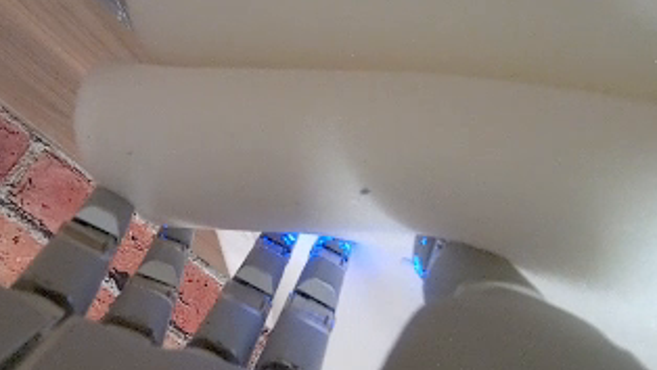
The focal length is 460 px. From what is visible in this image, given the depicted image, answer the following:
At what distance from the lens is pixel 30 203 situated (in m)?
0.39

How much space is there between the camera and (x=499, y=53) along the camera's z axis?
0.313 ft

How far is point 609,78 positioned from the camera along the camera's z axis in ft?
0.31

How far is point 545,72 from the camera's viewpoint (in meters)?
0.10

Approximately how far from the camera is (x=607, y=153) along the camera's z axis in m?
0.09

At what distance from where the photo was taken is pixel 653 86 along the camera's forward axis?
3.64 inches

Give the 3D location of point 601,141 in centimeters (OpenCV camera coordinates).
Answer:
(4.5, -0.6, 9.0)

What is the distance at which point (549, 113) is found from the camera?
0.09m

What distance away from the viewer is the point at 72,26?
0.18 metres

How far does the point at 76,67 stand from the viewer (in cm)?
20.2
